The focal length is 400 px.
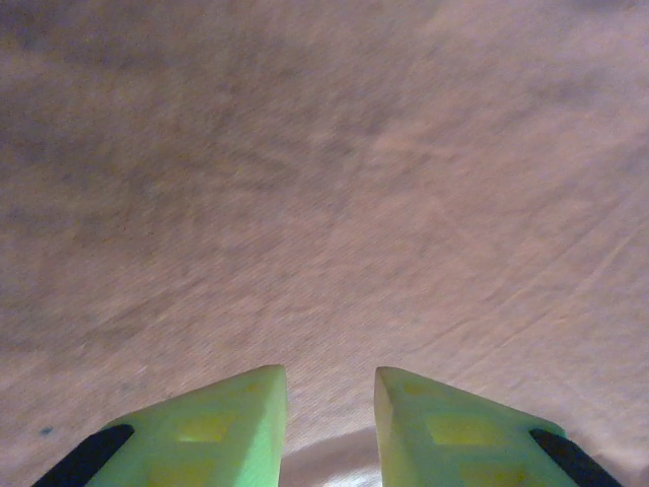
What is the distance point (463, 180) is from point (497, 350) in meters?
0.09

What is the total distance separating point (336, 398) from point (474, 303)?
0.245ft

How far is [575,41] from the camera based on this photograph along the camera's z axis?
0.16m

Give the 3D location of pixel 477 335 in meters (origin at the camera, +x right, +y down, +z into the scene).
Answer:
(0.072, 0.043, 0.185)

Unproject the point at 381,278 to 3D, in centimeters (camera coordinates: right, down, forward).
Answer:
(2.3, 1.4, 15.6)

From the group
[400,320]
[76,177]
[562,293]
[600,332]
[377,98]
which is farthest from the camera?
[600,332]

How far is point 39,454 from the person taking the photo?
127mm

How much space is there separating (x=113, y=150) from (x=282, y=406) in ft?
0.27

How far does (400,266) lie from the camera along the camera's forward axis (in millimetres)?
158

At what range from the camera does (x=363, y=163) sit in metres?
0.14

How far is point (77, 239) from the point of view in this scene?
114mm

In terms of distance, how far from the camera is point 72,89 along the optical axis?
10.3 cm

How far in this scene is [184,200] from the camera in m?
0.12

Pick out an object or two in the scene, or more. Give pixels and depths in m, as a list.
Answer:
- shadowed cloth (325, 183): 0.137 m

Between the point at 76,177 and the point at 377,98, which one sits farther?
the point at 377,98

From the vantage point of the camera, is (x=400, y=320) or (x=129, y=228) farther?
(x=400, y=320)

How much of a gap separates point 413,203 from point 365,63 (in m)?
0.05

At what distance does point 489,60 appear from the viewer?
146 mm
